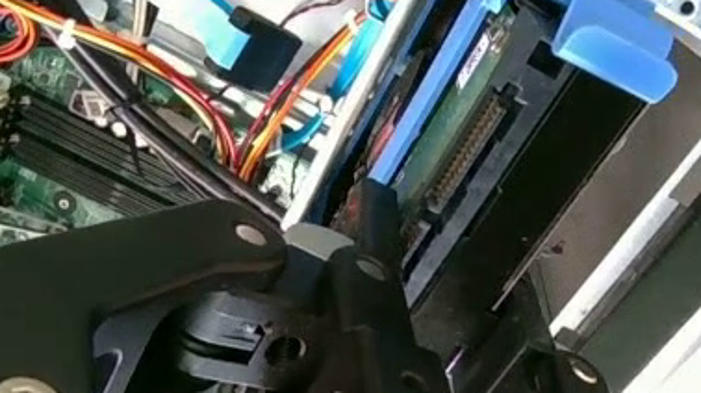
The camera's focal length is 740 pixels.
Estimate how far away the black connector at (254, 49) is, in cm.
14.8
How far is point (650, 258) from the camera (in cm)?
18.6
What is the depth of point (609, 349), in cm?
19.8
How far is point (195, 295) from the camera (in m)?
0.10
